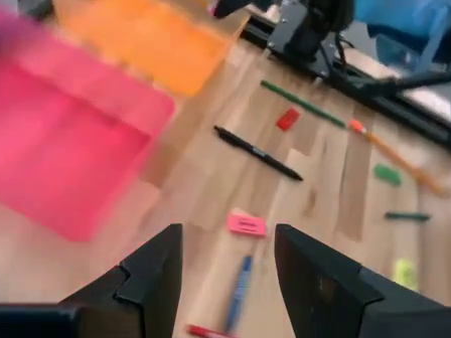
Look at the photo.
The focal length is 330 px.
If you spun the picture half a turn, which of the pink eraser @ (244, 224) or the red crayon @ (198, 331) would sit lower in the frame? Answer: the pink eraser
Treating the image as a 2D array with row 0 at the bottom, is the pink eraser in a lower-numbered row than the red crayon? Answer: no
